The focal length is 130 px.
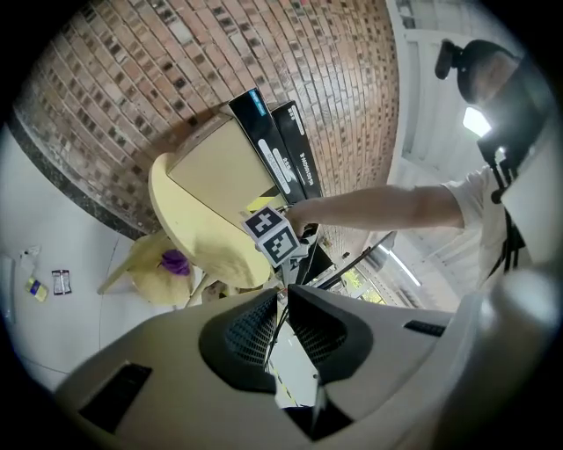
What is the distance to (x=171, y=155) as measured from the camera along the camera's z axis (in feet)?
1.125

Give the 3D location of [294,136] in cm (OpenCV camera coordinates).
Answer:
(3.2, -25.4, 35.5)

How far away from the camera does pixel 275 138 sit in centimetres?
33.7

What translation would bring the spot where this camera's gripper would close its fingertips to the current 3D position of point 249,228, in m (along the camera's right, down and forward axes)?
(-0.064, -0.042, 0.103)

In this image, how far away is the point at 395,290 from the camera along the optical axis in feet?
10.494

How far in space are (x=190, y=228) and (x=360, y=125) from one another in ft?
4.074

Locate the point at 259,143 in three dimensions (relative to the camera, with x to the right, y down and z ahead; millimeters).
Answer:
(-64, -213, 328)

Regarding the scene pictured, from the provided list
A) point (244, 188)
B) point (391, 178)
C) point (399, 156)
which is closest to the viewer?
point (244, 188)

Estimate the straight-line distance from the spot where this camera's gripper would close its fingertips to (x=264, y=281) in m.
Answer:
0.360

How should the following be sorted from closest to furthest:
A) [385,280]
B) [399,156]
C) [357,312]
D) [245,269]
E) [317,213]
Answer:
1. [357,312]
2. [317,213]
3. [245,269]
4. [399,156]
5. [385,280]

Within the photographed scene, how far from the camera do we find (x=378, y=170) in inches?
51.78

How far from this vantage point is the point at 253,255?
504 mm

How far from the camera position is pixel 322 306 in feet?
0.234

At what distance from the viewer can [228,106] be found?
23.9 cm

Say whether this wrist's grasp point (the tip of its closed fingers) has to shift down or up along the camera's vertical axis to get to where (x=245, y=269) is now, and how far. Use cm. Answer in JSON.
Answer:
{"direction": "down", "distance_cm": 8.9}

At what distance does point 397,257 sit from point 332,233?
2.515 metres

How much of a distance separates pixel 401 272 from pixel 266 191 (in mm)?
4240

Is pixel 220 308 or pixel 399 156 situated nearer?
pixel 220 308

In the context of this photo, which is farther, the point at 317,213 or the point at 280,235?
the point at 317,213

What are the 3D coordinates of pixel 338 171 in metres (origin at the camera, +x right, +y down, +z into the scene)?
(0.477, -0.437, 1.071)

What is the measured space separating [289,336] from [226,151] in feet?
6.705

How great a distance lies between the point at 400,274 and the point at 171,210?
180.37 inches

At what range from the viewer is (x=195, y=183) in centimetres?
32.3

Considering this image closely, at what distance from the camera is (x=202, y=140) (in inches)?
10.41

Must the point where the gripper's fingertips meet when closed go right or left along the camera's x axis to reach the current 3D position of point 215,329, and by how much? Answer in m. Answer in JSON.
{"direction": "left", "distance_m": 0.040}

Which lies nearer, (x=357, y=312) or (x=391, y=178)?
(x=357, y=312)

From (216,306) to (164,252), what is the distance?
0.762 meters
